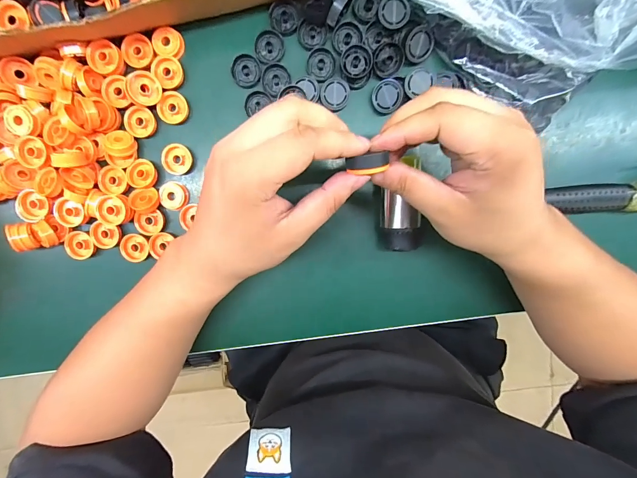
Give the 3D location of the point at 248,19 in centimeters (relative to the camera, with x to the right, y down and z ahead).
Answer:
(-6.0, -18.3, 27.3)

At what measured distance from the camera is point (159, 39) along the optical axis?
26.5 cm

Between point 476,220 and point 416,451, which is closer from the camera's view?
point 476,220

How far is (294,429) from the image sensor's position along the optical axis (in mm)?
287

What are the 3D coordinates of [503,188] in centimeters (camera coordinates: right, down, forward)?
(9.9, -2.7, 18.2)

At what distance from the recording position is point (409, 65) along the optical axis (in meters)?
0.29

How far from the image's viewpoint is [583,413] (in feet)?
0.95

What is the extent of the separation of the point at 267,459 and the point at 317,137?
10.09 inches

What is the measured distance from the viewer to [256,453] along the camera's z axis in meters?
0.26

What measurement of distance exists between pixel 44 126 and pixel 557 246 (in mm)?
398

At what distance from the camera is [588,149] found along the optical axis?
307 mm

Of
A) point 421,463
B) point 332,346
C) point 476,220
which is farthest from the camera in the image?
point 332,346

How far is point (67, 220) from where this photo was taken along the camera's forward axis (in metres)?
0.27

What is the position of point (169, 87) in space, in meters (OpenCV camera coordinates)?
(-0.129, -0.131, 0.276)

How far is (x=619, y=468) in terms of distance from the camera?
0.22 meters

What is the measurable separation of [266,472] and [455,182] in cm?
25.8

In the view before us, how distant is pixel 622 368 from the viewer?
0.836 feet

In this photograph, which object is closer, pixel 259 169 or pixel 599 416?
pixel 259 169

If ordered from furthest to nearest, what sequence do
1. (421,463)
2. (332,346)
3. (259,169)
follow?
(332,346) → (421,463) → (259,169)

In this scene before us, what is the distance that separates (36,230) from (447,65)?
38.1 cm

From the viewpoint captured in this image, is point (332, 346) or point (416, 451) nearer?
point (416, 451)

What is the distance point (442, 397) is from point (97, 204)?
355 mm

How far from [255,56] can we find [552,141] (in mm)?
271
